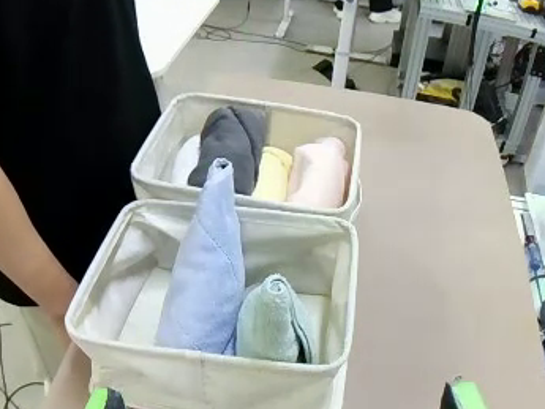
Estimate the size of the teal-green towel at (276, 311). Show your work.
True size ≈ 8.1 cm
Opposite edges: (276, 275), (276, 360)
Apparent size = 360 - 275 = 85 px
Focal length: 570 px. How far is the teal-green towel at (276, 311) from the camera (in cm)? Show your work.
Distance = focal length · true size / apparent size = 570 · 8.1 / 85 = 54.3 cm
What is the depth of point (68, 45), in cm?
57.9
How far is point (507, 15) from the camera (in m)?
2.084
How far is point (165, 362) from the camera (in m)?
0.526
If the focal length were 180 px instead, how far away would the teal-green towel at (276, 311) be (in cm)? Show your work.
Distance = focal length · true size / apparent size = 180 · 8.1 / 85 = 17.2 cm
